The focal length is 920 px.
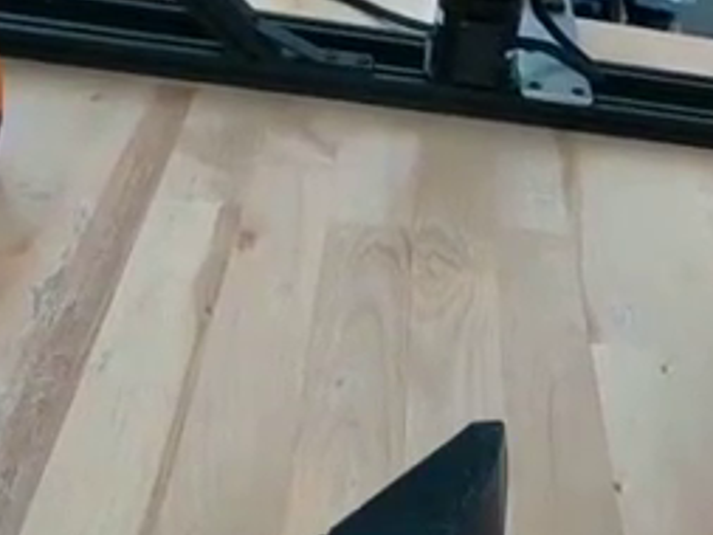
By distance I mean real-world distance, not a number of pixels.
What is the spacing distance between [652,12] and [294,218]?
1.887 meters

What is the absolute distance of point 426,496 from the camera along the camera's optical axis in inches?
3.25

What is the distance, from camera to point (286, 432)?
1.328 feet

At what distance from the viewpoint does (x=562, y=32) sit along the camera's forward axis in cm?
66.2

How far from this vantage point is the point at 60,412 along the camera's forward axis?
1.337 feet

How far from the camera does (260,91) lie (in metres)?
0.619

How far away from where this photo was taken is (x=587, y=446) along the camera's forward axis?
0.406 meters

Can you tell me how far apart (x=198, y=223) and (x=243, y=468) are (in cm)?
16.4

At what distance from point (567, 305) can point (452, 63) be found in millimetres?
207

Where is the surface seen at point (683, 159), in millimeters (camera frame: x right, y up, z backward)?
(224, 75, -603)

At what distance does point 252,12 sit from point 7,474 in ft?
1.102

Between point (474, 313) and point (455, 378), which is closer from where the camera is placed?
point (455, 378)

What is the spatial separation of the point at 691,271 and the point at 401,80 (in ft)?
0.752

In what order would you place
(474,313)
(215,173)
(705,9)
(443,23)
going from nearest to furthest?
(474,313) < (215,173) < (443,23) < (705,9)

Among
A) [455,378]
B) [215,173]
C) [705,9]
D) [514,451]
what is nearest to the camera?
[514,451]

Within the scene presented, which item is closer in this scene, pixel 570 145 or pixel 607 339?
pixel 607 339

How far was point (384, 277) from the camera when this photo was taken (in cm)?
48.6

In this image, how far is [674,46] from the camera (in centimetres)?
71.8

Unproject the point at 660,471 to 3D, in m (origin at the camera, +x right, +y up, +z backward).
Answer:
(0.137, -0.093, -0.396)

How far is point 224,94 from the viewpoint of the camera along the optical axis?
0.613 meters

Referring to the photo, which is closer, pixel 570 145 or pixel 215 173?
pixel 215 173

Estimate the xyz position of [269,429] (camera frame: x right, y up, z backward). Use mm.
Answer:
(-35, -70, -406)

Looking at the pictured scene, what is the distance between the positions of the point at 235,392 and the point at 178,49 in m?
0.280
